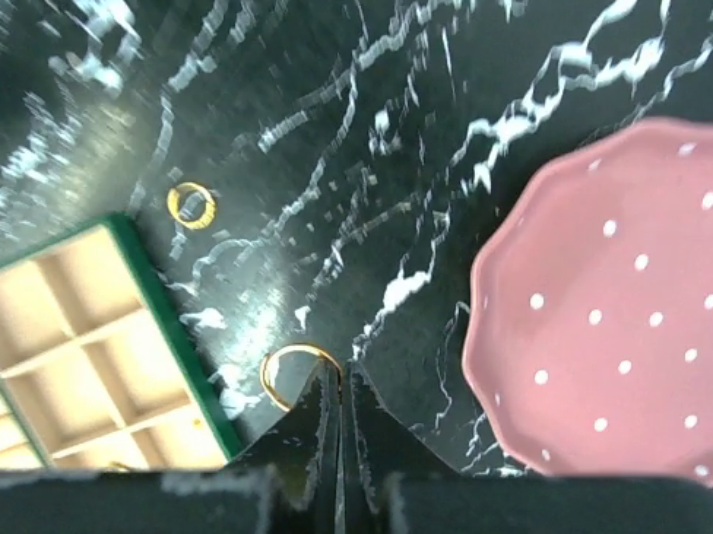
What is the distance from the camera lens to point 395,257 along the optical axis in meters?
0.293

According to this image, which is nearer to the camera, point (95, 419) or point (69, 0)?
point (69, 0)

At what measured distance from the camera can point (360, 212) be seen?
289 millimetres

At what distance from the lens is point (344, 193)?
28.7 centimetres

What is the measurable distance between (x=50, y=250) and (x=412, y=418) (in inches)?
7.90

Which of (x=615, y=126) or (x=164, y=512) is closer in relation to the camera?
(x=164, y=512)

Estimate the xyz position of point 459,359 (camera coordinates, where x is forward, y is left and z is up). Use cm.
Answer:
(30.4, -5.5, -5.0)

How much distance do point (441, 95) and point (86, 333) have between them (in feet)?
0.692

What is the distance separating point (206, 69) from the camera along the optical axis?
0.274 m

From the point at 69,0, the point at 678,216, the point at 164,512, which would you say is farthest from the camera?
the point at 678,216

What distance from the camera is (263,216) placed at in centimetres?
28.6

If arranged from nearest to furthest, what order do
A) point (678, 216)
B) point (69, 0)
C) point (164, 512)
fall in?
point (164, 512) → point (69, 0) → point (678, 216)

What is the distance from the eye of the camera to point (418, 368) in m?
0.303

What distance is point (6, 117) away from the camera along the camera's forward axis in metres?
0.272

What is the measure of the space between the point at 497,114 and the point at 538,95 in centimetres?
2.2

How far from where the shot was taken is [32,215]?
0.280 metres

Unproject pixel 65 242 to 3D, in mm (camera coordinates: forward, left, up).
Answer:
(265, 136, 11)

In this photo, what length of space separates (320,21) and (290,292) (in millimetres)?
131

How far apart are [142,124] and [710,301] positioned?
30.0 centimetres

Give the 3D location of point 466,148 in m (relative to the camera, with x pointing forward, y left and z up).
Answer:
(0.287, -0.054, 0.059)

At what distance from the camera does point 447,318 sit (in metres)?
0.300

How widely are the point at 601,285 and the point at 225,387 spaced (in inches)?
7.92

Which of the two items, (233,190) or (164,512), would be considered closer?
(164,512)
